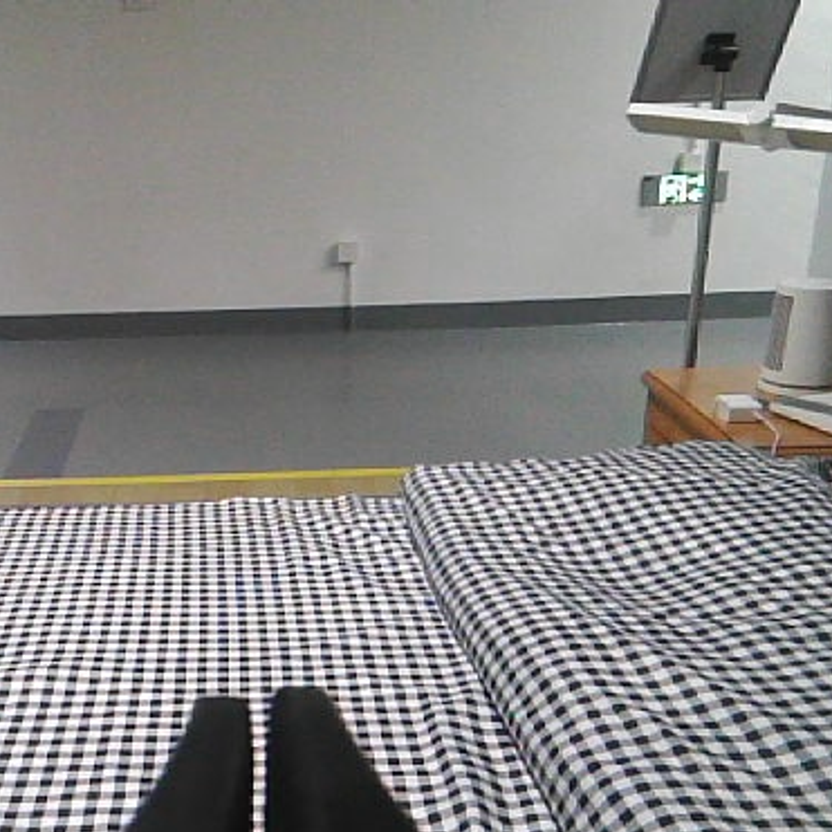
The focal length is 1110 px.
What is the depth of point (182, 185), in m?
4.269
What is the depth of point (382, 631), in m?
1.123
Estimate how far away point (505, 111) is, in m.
4.197
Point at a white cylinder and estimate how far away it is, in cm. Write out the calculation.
Location: (801, 335)
Edge pixels: (800, 386), (809, 279)
Apparent size = √((809 − 800)² + (386 − 279)²) = 107 px
Actual size ≈ 17.3 cm
Distance = focal length × actual size / apparent size = 1110 × 17.3 / 107 = 179.5 cm
